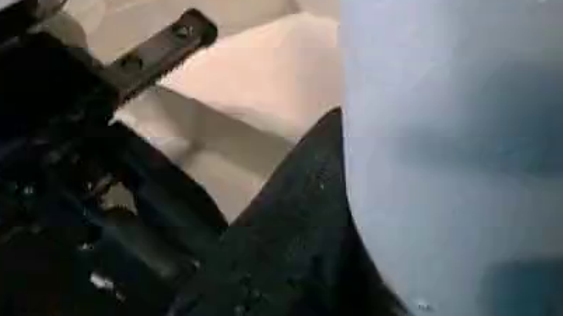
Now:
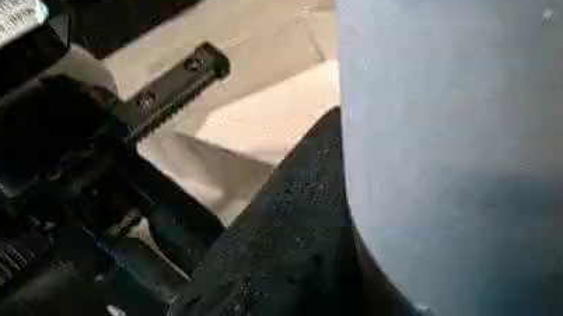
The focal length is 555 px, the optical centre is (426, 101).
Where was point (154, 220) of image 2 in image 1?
[133, 196]
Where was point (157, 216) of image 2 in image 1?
[136, 192]
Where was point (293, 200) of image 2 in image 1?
on the gripper
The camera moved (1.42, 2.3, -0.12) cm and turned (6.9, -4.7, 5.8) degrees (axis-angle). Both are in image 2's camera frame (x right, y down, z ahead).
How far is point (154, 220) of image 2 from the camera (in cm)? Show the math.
Match in image 1: (133, 196)
Lens distortion: small
Without the rotation = (133, 196) rotated by (-6.9, 4.7, -5.8) degrees = (195, 288)
Disparity in y = 288 − 220 = 68 px
Pixels from centre = 288 − 101 = 187 px
Depth = (focal length × move down − pixels from centre × move ahead) / disparity = (555 × 2.3 − 187 × (-0.12)) / 68 = (1276.5 − (-22.44)) / 68 = 1298.94 / 68 = 19.1 cm
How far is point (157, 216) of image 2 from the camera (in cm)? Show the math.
Match in image 1: (136, 192)
Lens distortion: small
Without the rotation = (136, 192) rotated by (-6.9, 4.7, -5.8) degrees = (198, 284)
Disparity in y = 284 − 216 = 68 px
Pixels from centre = 284 − 101 = 183 px
Depth = (focal length × move down − pixels from centre × move ahead) / disparity = (555 × 2.3 − 183 × (-0.12)) / 68 = (1276.5 − (-21.96)) / 68 = 1298.46 / 68 = 19.1 cm
